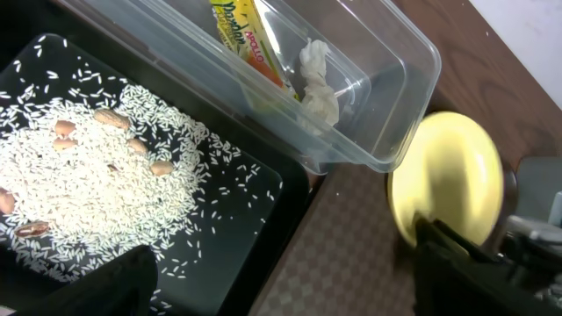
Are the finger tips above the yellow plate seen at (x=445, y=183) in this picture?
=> no
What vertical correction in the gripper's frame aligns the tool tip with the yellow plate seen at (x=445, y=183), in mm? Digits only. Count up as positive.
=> -127
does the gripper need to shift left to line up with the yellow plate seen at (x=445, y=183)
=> no
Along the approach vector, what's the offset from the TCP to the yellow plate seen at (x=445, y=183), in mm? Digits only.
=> 262
